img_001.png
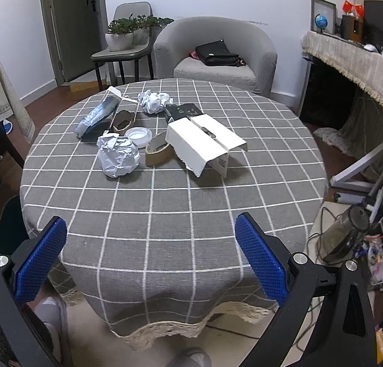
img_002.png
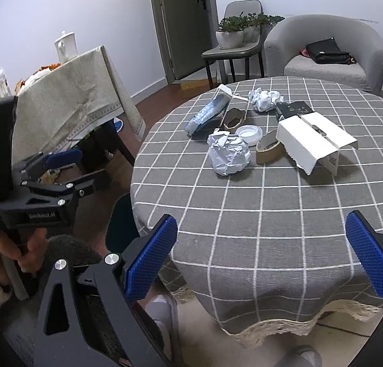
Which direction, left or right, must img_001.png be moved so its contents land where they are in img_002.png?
right
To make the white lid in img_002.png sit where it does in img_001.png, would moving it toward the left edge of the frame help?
yes
